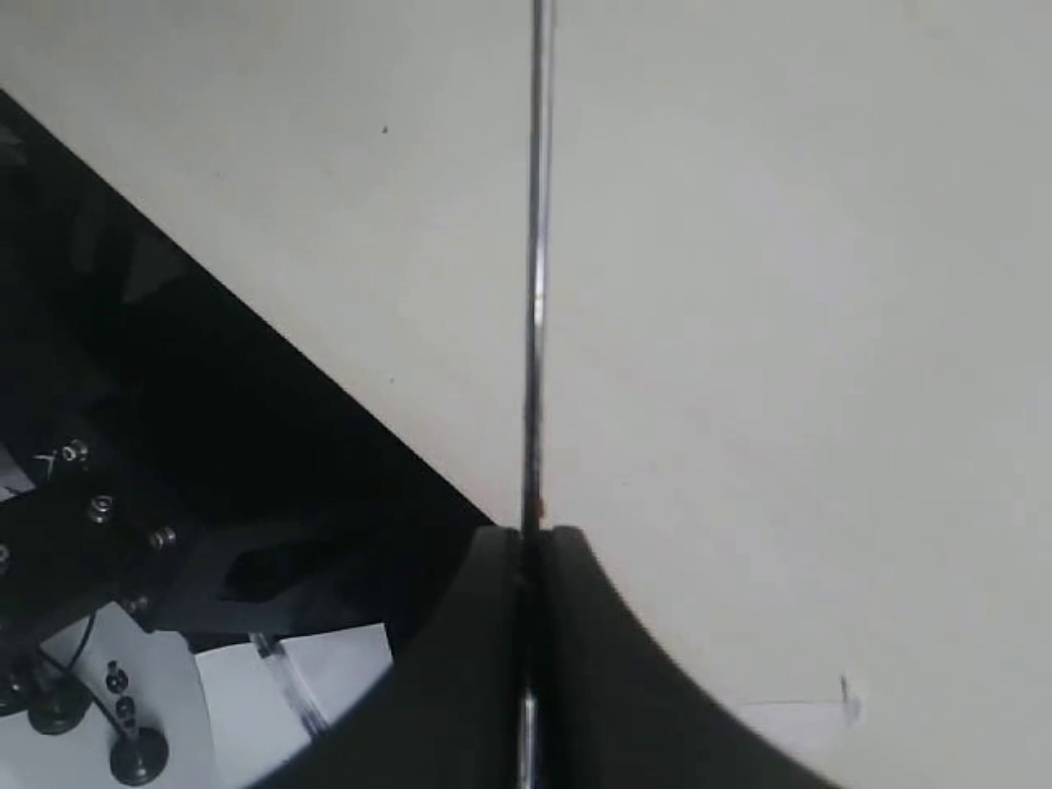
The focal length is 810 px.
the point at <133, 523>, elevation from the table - 3.5 centimeters
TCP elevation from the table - 12.2 centimeters
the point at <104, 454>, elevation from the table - 3.0 centimeters
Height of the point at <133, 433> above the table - 1.8 centimeters
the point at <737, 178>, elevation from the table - 0.0 centimeters
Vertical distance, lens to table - 21.7 centimeters
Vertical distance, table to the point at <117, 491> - 3.3 centimeters
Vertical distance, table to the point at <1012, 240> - 0.0 centimeters
